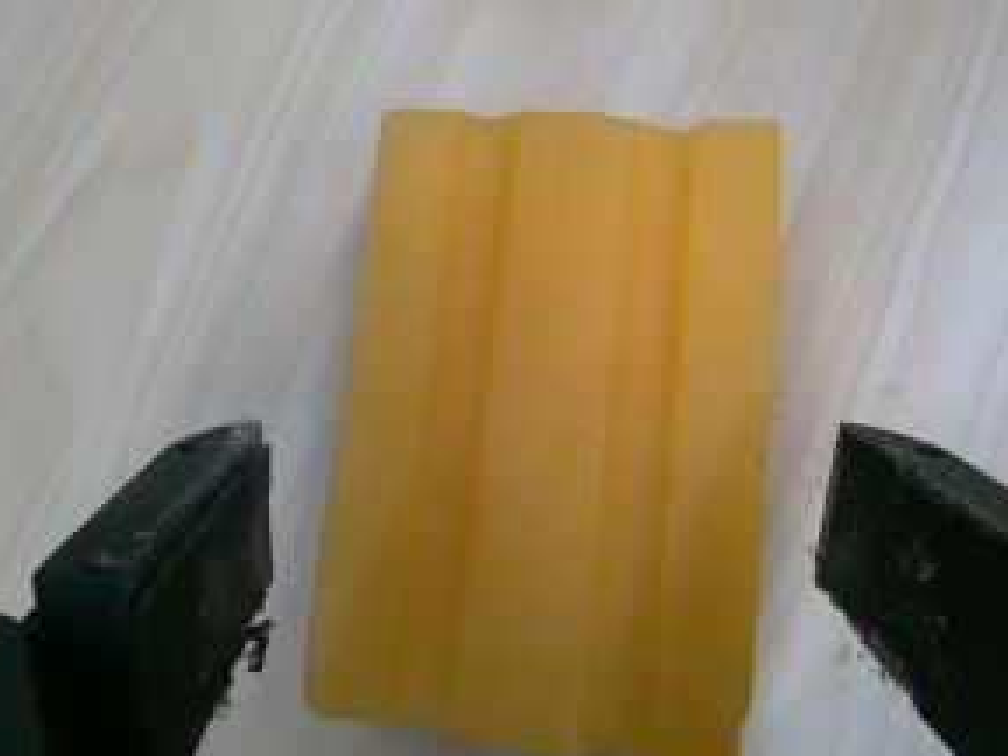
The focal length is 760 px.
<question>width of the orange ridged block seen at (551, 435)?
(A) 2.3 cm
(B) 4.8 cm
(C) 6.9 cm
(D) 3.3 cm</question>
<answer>C</answer>
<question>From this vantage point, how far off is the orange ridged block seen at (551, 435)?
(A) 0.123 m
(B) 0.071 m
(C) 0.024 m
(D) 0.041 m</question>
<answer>A</answer>
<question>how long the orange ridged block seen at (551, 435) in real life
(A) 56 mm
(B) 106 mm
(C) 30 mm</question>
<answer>B</answer>
